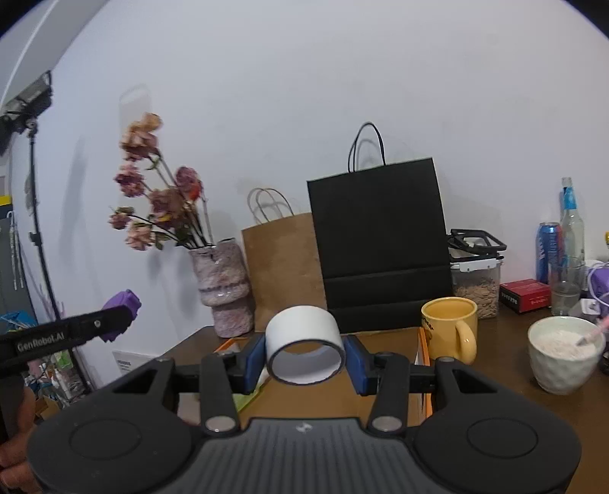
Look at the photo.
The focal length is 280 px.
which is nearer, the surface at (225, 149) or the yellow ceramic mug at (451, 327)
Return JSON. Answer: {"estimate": "yellow ceramic mug at (451, 327)"}
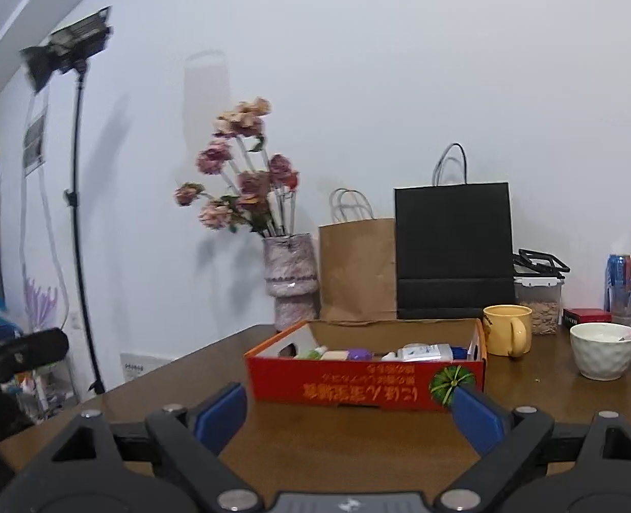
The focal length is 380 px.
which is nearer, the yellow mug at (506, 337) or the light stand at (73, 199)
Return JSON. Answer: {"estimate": "yellow mug"}
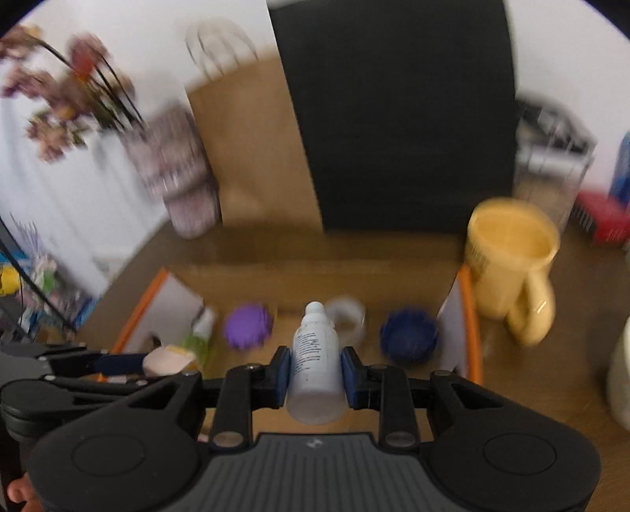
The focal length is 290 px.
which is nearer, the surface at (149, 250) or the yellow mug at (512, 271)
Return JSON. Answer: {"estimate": "yellow mug at (512, 271)"}
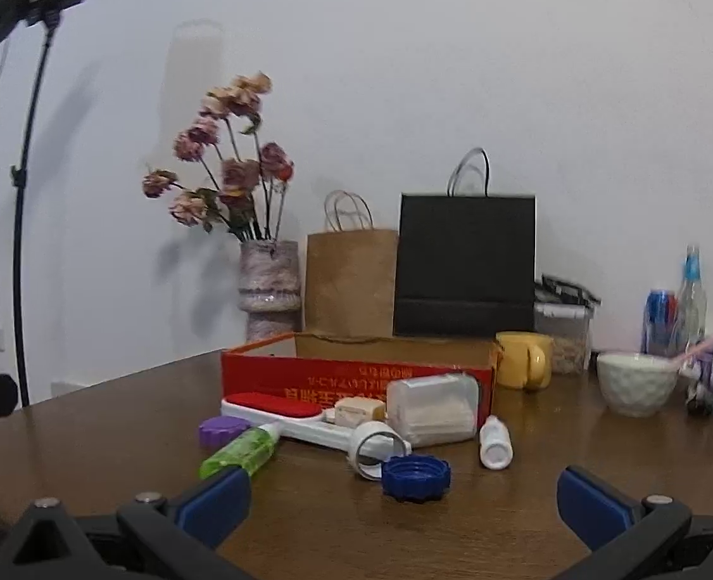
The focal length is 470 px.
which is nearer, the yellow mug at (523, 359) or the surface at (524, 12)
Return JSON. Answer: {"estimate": "yellow mug at (523, 359)"}
